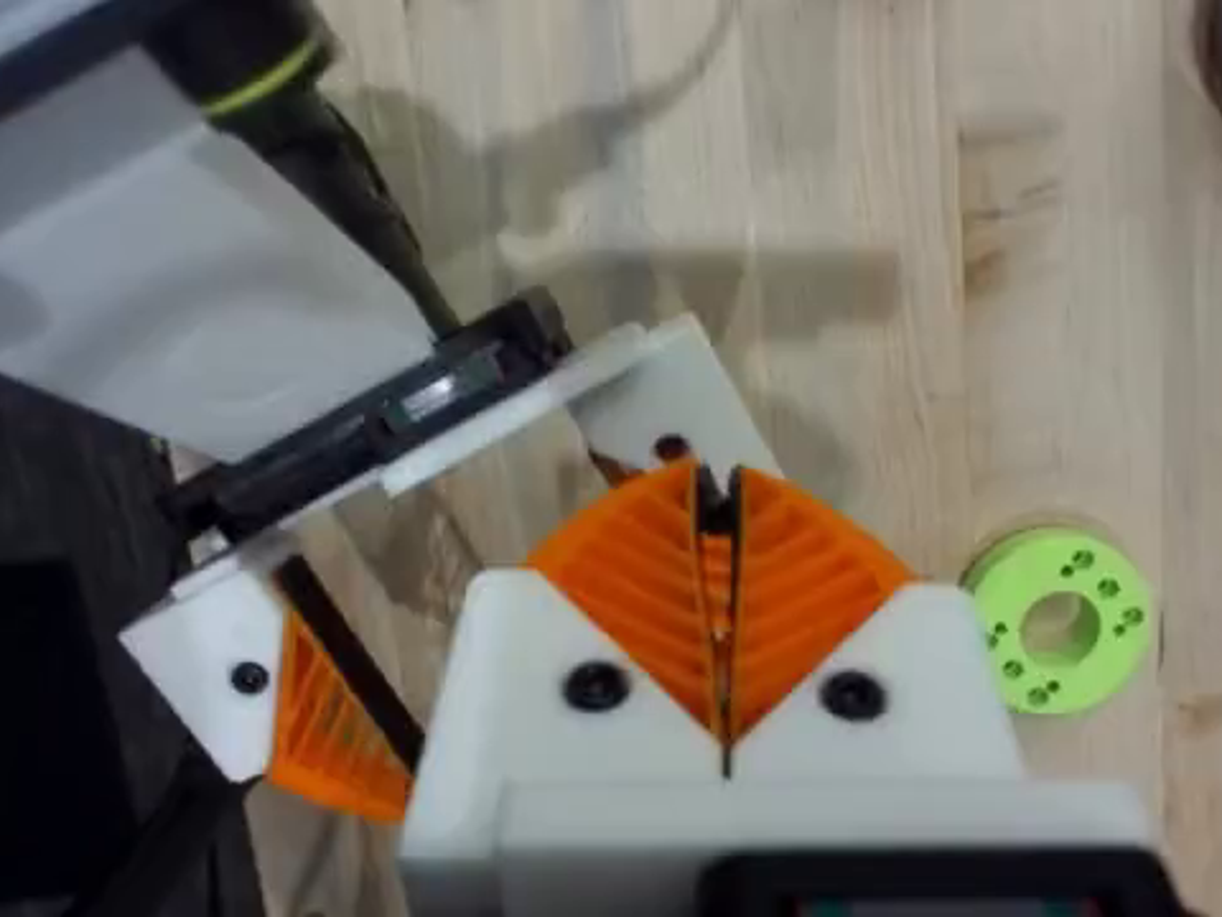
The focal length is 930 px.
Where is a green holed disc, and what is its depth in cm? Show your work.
Position in the image: (1060, 673)
Opposite edges: (1035, 527), (1096, 702)
Apparent span = sqrt((1096 - 1035)^2 + (702 - 527)^2) = 185 px
True span ≈ 9.0 cm
Depth = focal length * true span / apparent span = 930 * 9.0 / 185 = 45.2 cm
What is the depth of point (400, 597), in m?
0.429
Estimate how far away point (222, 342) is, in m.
0.181
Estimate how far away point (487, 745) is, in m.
0.128
